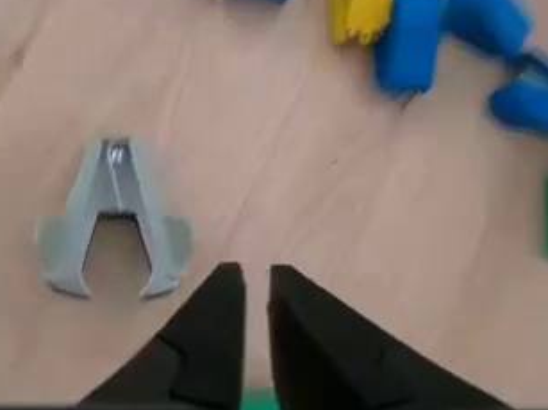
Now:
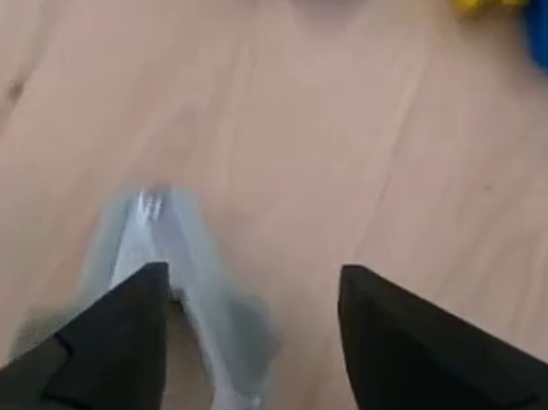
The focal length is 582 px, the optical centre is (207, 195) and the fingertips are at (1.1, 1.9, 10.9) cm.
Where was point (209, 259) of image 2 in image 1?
[154, 192]
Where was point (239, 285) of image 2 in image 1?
[172, 211]
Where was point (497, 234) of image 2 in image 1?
[334, 193]
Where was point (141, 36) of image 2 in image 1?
[115, 26]
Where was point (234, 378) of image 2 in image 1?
[165, 269]
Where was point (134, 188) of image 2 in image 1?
[105, 136]
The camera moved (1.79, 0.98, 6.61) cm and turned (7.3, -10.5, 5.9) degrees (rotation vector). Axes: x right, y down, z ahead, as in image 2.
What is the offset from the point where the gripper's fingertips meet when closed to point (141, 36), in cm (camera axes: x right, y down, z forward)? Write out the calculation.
In image 1: (115, 26)
Lens distortion: small
Without the rotation = (115, 26) rotated by (-7.3, 10.5, -5.9) degrees = (211, 110)
Disparity in y = 110 - 36 = 74 px
Pixels from centre = 110 - 195 = -85 px
Depth = (focal length · move down - pixels from centre · move ahead) / disparity = (582 · 0.98 - (-85) · 6.61) / 74 = (570.36 - (-561.85)) / 74 = 1132.21 / 74 = 15.3 cm
Right of the camera = (x - centre x) · depth / focal length = (141 - 207) · 15.3 / 582 = -1.7 cm
Down from the camera = (y - centre y) · depth / focal length = (36 - 195) · 15.3 / 582 = -4.2 cm
Offset = (right, down, depth) - fingertips = (-1.7, -4.2, 15.3) - (1.1, 1.9, 10.9) = (-2.8, -6.1, 4.4) cm
Would closing now pinch that exact spot? no
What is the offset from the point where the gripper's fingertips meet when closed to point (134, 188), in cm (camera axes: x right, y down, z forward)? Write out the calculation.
In image 1: (105, 136)
Lens distortion: small
Without the rotation = (105, 136) rotated by (-7.3, 10.5, -5.9) degrees = (211, 216)
Disparity in x = 211 - 134 = 77 px
Pixels from centre = 211 - 207 = 4 px
Depth = (focal length · move right - pixels from centre · move ahead) / disparity = (582 · 1.79 - 4 · 6.61) / 77 = (1041.78 - 26.44) / 77 = 1015.34 / 77 = 13.2 cm
Right of the camera = (x - centre x) · depth / focal length = (134 - 207) · 13.2 / 582 = -1.7 cm
Down from the camera = (y - centre y) · depth / focal length = (188 - 195) · 13.2 / 582 = -0.2 cm
Offset = (right, down, depth) - fingertips = (-1.7, -0.2, 13.2) - (1.1, 1.9, 10.9) = (-2.8, -2.1, 2.3) cm
Would closing now pinch that exact spot? no
